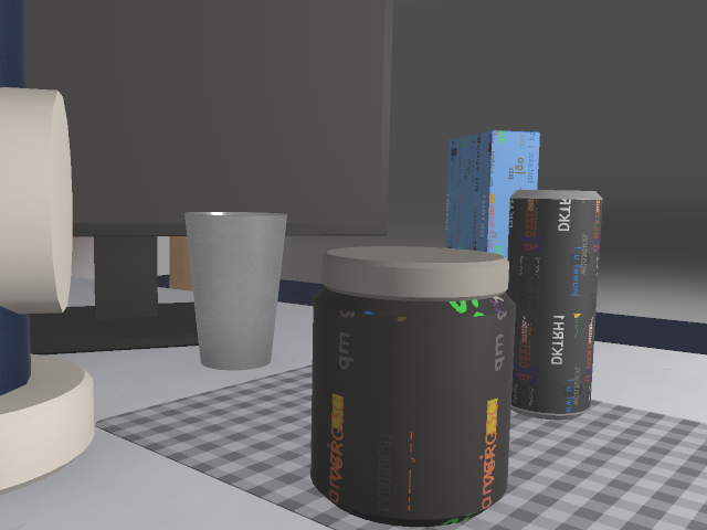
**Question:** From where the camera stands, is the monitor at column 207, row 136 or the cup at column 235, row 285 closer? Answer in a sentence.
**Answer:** That's the cup.

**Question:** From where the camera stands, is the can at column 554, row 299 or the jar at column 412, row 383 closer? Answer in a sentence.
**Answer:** That's the jar.

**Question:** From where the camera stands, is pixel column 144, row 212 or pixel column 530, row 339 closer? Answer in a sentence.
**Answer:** That's pixel column 530, row 339.

